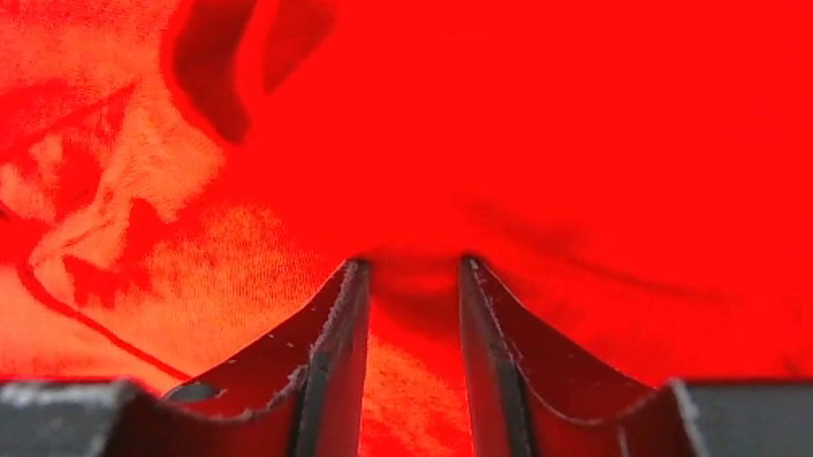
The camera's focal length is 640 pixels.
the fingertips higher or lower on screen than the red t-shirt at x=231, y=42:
lower
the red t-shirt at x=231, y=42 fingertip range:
6 cm
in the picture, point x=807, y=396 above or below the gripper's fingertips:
below
